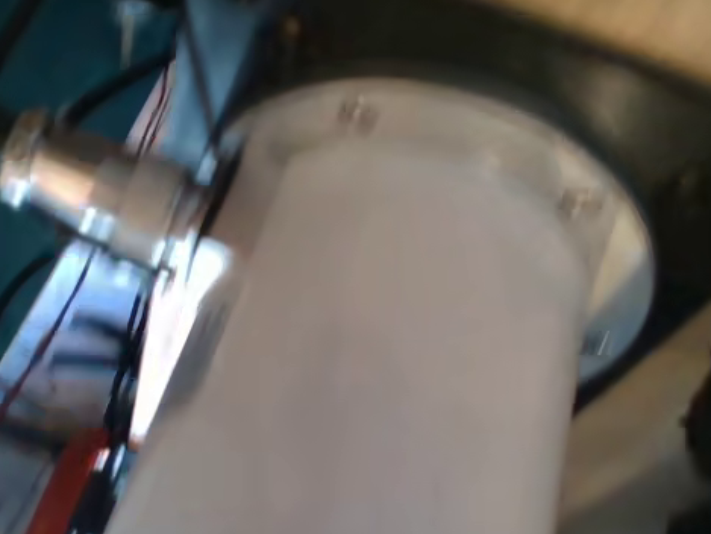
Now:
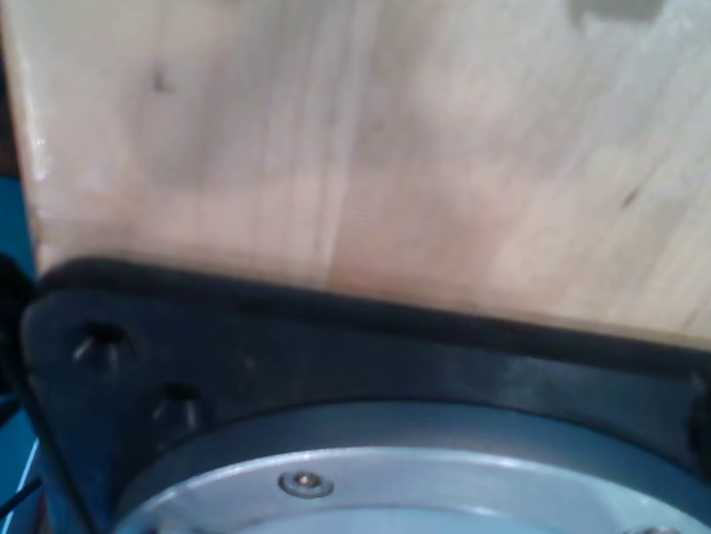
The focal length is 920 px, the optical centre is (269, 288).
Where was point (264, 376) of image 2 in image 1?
[348, 26]
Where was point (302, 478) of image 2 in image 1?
[356, 107]
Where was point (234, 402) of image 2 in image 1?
[323, 45]
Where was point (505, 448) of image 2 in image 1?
[501, 100]
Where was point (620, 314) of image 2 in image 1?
[601, 18]
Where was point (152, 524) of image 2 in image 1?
[247, 130]
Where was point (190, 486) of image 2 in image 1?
[280, 100]
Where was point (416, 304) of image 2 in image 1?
out of view
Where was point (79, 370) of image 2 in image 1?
out of view
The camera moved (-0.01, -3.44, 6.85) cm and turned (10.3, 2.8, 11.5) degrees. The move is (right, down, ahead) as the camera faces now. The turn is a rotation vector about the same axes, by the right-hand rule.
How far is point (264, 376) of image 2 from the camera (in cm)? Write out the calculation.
Same point in image 1: (348, 26)
Lens distortion: small
With the camera's turn undone = (348, 26) rotated by (-10.3, -2.8, -11.5) degrees = (265, 192)
Parallax in y = 192 - 376 = -184 px
Pixels from centre = 192 - 288 = -96 px
Depth = (focal length * move down - pixels from centre * move ahead) / parallax = (920 * (-3.44) - (-96) * 6.85) / (-184) = (-3164.8 - (-657.6)) / (-184) = -2507.2 / (-184) = 13.6 cm
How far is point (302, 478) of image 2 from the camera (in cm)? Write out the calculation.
Same point in image 1: (356, 107)
Lens distortion: small
With the camera's turn undone = (356, 107) rotated by (-10.3, -2.8, -11.5) degrees = (289, 265)
Parallax in y = 265 - 478 = -213 px
Pixels from centre = 265 - 288 = -23 px
Depth = (focal length * move down - pixels from centre * move ahead) / parallax = (920 * (-3.44) - (-23) * 6.85) / (-213) = (-3164.8 - (-157.55)) / (-213) = -3007.25 / (-213) = 14.1 cm
